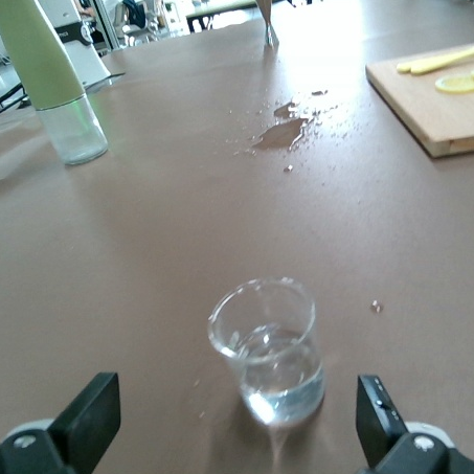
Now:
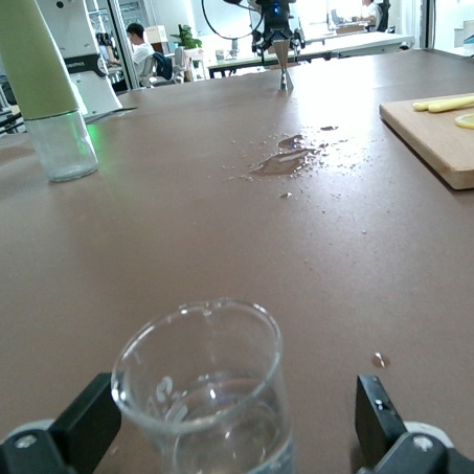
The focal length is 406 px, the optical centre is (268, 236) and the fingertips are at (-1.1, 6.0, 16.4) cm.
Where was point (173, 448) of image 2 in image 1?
[243, 371]
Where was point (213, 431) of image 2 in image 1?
[267, 365]
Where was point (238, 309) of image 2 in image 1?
[277, 284]
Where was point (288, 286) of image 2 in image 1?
[301, 254]
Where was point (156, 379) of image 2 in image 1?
[230, 332]
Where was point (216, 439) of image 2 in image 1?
[269, 370]
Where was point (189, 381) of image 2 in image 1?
[249, 332]
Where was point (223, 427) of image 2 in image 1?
[271, 363]
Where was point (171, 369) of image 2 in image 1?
[237, 326]
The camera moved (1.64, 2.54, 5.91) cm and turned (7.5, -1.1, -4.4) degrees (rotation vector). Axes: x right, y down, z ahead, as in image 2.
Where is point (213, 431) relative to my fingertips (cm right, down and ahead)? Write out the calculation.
Same point in image 1: (267, 365)
Lens distortion: small
Without the rotation = (267, 365) rotated by (-7.5, 1.1, 4.4) degrees = (262, 426)
Disparity in x = 262 - 213 = 49 px
Pixels from centre = 262 - 268 = -6 px
Depth = (focal length · move right - pixels from centre · move ahead) / disparity = (406 · 1.64 - (-6) · 5.91) / 49 = (665.84 - (-35.46)) / 49 = 701.3 / 49 = 14.3 cm
Right of the camera = (x - centre x) · depth / focal length = (213 - 268) · 14.3 / 406 = -1.9 cm
Down from the camera = (y - centre y) · depth / focal length = (431 - 236) · 14.3 / 406 = 6.9 cm
From the fingertips = (right, down, depth) - fingertips = (-1.9, 6.9, 14.3) - (-1.1, 6.0, 16.4) = (-0.8, 0.9, -2.1) cm
Would closing now pinch that exact spot? yes
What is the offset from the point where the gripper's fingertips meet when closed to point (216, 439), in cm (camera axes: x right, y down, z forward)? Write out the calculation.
Same point in image 1: (269, 370)
Lens distortion: small
Without the rotation = (269, 370) rotated by (-7.5, 1.1, 4.4) degrees = (264, 432)
Disparity in x = 264 - 216 = 48 px
Pixels from centre = 264 - 268 = -4 px
Depth = (focal length · move right - pixels from centre · move ahead) / disparity = (406 · 1.64 - (-4) · 5.91) / 48 = (665.84 - (-23.64)) / 48 = 689.48 / 48 = 14.4 cm
Right of the camera = (x - centre x) · depth / focal length = (216 - 268) · 14.4 / 406 = -1.8 cm
Down from the camera = (y - centre y) · depth / focal length = (439 - 236) · 14.4 / 406 = 7.2 cm
From the fingertips = (right, down, depth) - fingertips = (-1.8, 7.2, 14.4) - (-1.1, 6.0, 16.4) = (-0.7, 1.2, -2.0) cm
Would closing now pinch that exact spot? maybe
